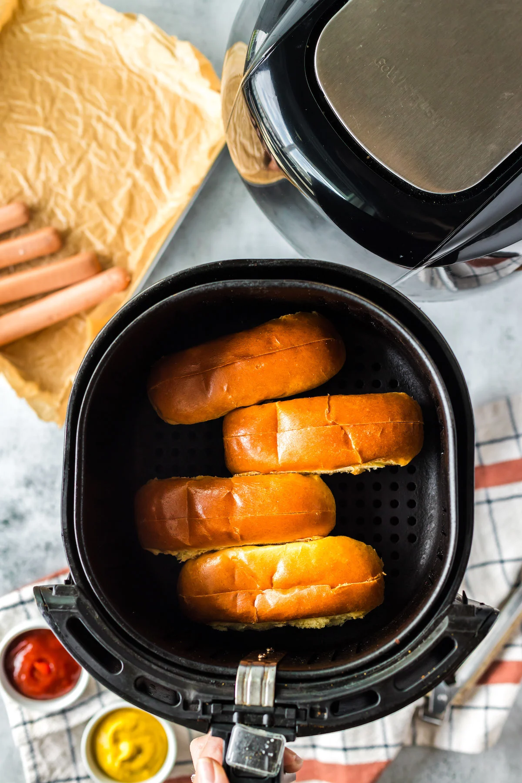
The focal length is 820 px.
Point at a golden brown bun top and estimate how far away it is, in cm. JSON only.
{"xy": [281, 567], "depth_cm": 53.0}
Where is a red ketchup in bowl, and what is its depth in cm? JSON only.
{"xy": [40, 665], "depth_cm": 61.9}
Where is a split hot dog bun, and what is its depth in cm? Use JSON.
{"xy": [282, 584], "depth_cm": 52.7}
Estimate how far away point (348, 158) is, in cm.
43.1
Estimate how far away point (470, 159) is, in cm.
41.2
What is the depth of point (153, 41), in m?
0.638
